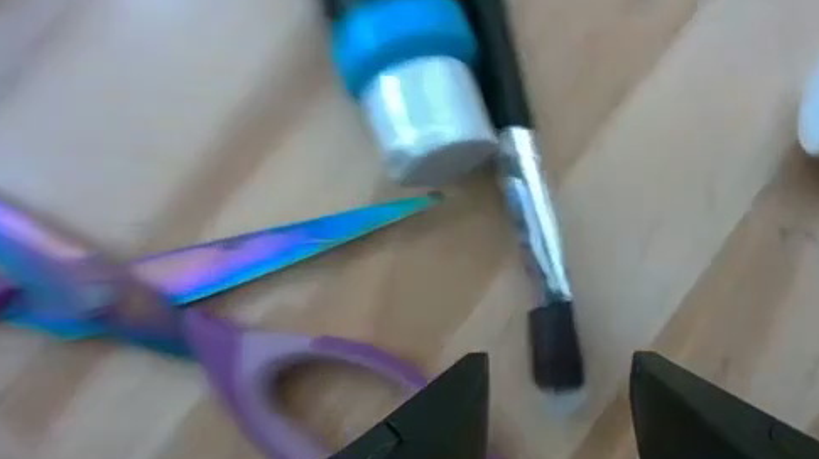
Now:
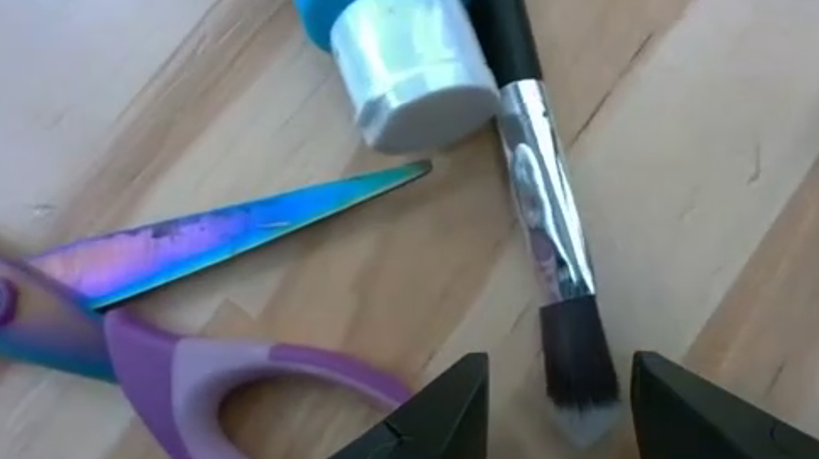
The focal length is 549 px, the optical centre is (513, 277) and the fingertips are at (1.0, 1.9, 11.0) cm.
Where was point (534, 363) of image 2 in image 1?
[522, 354]
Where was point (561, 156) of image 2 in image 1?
[547, 186]
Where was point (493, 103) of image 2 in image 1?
[492, 149]
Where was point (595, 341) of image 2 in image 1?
[570, 338]
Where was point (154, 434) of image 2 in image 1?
[221, 406]
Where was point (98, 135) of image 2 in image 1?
[179, 168]
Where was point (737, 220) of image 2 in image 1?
[693, 241]
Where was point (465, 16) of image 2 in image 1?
[471, 81]
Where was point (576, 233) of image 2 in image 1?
[557, 250]
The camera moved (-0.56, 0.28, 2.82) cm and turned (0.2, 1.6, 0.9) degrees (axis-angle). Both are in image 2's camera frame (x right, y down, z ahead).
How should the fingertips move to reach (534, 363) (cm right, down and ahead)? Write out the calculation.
Same point in image 1: (522, 354)
Lens distortion: small
With the camera's turn undone = (522, 354) rotated by (-0.2, -1.6, -0.9) degrees = (508, 356)
Shift in x = 508 - 534 = -26 px
Pixels from centre = 508 - 513 = -5 px
Depth = (focal length * move right - pixels from centre * move ahead) / shift = (549 * (-0.56) - (-5) * 2.82) / (-26) = (-307.44 - (-14.1)) / (-26) = -293.34 / (-26) = 11.3 cm
Right of the camera = (x - centre x) * depth / focal length = (534 - 513) * 11.3 / 549 = 0.4 cm
Down from the camera = (y - centre y) * depth / focal length = (363 - 277) * 11.3 / 549 = 1.8 cm
From the fingertips = (right, down, depth) - fingertips = (0.4, 1.8, 11.3) - (1.0, 1.9, 11.0) = (-0.6, -0.1, 0.3) cm
Would closing now pinch that exact spot? yes
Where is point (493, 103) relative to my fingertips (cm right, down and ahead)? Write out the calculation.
Same point in image 1: (492, 149)
Lens distortion: small
With the camera's turn undone = (492, 149) rotated by (-0.2, -1.6, -0.9) degrees = (475, 151)
Shift in y = 151 - 103 = 48 px
Pixels from centre = 151 - 277 = -126 px
Depth = (focal length * move down - pixels from centre * move ahead) / shift = (549 * 0.28 - (-126) * 2.82) / 48 = (153.72 - (-355.32)) / 48 = 509.04 / 48 = 10.6 cm
Right of the camera = (x - centre x) * depth / focal length = (493 - 513) * 10.6 / 549 = -0.4 cm
Down from the camera = (y - centre y) * depth / focal length = (103 - 277) * 10.6 / 549 = -3.4 cm
From the fingertips = (right, down, depth) - fingertips = (-0.4, -3.4, 10.6) - (1.0, 1.9, 11.0) = (-1.4, -5.3, -0.4) cm
Would closing now pinch that exact spot? no
